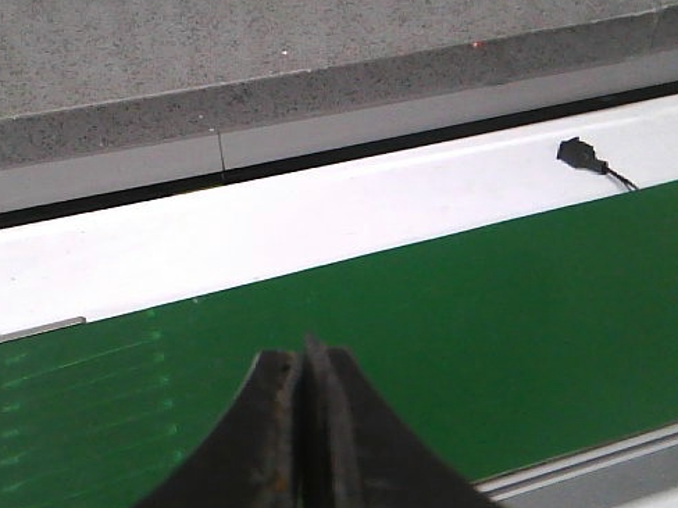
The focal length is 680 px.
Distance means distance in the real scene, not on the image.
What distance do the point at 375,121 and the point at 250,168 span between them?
114mm

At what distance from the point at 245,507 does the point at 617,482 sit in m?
0.33

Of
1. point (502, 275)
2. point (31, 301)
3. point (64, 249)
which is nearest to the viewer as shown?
point (502, 275)

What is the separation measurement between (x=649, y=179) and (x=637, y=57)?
0.411 feet

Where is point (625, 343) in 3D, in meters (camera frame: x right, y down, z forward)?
(0.143, 0.045, 0.355)

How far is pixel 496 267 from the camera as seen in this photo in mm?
396

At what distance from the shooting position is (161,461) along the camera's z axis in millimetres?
310

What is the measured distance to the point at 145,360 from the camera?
1.152 ft

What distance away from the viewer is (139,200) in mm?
559

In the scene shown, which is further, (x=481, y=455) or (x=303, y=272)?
(x=303, y=272)

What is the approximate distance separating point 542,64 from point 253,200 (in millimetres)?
267

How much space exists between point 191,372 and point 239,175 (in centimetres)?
26.4

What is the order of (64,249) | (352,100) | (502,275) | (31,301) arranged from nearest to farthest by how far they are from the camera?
1. (502,275)
2. (31,301)
3. (64,249)
4. (352,100)

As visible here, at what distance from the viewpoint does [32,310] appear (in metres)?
0.47

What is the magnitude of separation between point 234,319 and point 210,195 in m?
0.21

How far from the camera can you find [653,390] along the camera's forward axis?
1.098 ft

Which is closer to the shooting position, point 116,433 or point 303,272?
point 116,433

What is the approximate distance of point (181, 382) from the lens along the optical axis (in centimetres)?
34.1

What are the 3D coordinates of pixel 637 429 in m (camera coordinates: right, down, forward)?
(0.134, 0.079, 0.320)

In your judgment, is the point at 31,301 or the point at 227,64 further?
the point at 227,64

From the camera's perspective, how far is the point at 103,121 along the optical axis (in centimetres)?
49.3

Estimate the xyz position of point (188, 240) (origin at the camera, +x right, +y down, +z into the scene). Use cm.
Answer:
(-11.6, -1.0, 51.8)

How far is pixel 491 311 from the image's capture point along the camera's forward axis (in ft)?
1.22
